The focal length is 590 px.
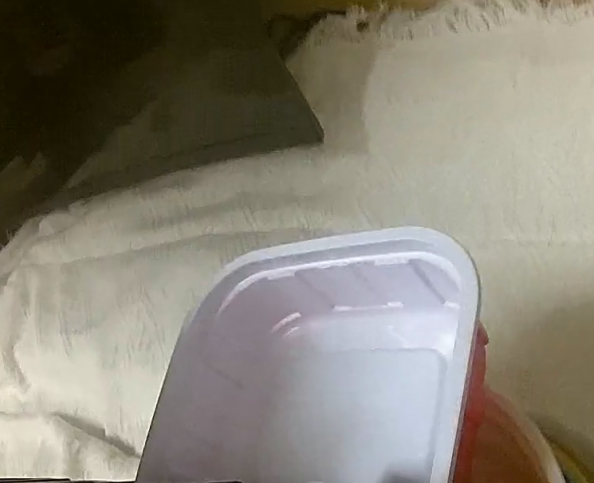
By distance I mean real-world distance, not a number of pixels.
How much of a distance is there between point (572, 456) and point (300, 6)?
40.2 cm

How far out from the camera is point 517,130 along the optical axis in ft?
1.263

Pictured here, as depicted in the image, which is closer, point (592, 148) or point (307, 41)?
point (592, 148)

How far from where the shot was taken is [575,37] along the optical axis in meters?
0.366

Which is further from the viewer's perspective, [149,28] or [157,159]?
[157,159]

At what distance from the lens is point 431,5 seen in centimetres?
43.4

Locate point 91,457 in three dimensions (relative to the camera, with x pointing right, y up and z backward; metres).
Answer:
(-0.181, -0.174, -0.461)

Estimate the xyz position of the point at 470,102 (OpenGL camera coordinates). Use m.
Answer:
(0.119, 0.102, -0.403)

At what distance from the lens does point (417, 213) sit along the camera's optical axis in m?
0.420

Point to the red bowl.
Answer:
(500, 459)

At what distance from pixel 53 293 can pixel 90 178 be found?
13.2cm

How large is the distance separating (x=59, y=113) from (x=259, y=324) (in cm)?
40.5

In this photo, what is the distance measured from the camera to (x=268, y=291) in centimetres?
17.7

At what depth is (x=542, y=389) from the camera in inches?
12.27

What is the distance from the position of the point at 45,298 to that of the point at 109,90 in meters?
0.268

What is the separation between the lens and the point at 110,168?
1.782 ft

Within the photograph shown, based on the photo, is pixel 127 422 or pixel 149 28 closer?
pixel 149 28

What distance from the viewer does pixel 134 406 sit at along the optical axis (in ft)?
1.517
